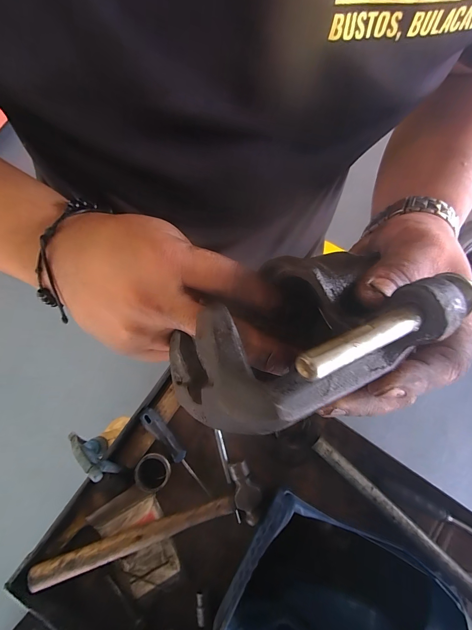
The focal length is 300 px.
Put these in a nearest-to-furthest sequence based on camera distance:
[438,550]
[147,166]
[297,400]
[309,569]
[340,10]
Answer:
[297,400]
[340,10]
[147,166]
[438,550]
[309,569]

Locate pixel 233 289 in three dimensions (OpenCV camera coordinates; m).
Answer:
(-0.002, -0.014, 0.167)

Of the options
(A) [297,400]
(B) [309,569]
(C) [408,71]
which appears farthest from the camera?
(B) [309,569]

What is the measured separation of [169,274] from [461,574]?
0.569 metres

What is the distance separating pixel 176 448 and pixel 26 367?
121.6 centimetres

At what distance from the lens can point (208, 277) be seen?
16.4 cm

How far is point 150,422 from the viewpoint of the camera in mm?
467

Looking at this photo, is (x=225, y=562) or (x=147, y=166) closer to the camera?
(x=147, y=166)

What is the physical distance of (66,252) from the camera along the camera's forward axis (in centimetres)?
18.1

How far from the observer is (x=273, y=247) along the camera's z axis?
0.299 m

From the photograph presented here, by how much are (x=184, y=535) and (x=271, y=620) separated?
16.4cm

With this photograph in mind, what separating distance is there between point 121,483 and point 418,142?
55.7 centimetres

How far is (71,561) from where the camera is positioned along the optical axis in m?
0.425

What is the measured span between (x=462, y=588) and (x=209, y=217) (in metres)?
0.587

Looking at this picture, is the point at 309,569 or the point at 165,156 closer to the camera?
the point at 165,156

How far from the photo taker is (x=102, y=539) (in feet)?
1.459

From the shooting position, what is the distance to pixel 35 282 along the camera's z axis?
191 millimetres

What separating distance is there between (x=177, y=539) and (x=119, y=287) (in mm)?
467

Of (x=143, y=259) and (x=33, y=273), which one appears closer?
(x=143, y=259)

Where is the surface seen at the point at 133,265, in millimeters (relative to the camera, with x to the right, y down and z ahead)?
(-55, -27, 163)

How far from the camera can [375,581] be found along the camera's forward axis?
20.25 inches

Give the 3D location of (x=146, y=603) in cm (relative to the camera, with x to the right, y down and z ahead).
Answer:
(-12.9, 41.5, 43.8)

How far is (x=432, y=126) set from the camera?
0.251 m
